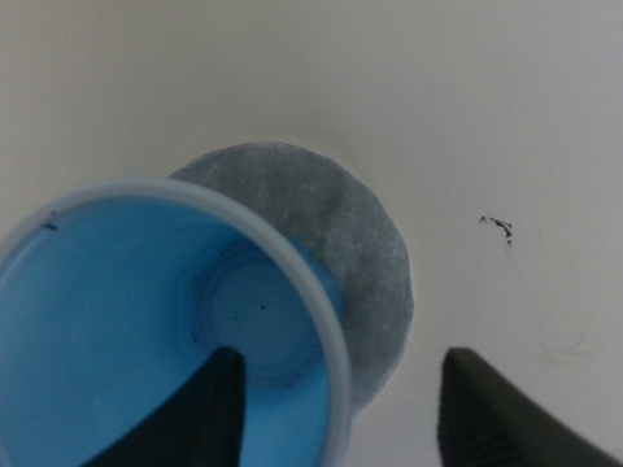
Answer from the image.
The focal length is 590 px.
Operator: how far is it the surface at (x=42, y=170) to the surface at (x=428, y=280)
Measure in cm.
Robot: 12.5
Operator: Is the surface at (x=42, y=170) more distant from the camera than 7cm? True or false?
Robot: True.
Operator: Not the pixel distance, the real one: how far is the surface at (x=593, y=35) from the surface at (x=262, y=302) (cm)?
Robot: 11.4
Operator: Range to the surface at (x=593, y=35) (cm)?
Robot: 15.5
Operator: how far is it the surface at (x=207, y=445) to the surface at (x=157, y=20)
Measure in cm.
Robot: 13.6
Operator: Which one is closer to the lens, the surface at (x=207, y=445) or the surface at (x=428, y=280), in this image?
Robot: surface at (x=207, y=445)
Operator: distance camera the surface at (x=157, y=20)
Measure in cm.
Robot: 17.7
